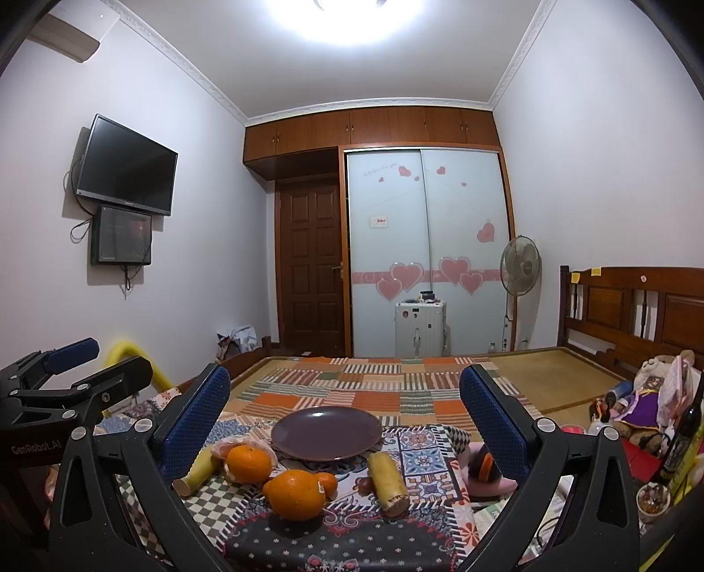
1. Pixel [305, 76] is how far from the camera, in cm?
Roughly 177.4 centimetres from the viewpoint.
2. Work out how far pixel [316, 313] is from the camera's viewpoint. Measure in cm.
Looks like 305.0 centimetres.
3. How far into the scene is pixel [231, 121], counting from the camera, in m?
Close to 2.141 metres.
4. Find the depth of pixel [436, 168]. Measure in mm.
The depth is 2184 millimetres.
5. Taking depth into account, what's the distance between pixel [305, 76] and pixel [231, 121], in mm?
Estimated: 878 millimetres.
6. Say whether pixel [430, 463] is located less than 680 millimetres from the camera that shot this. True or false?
True.
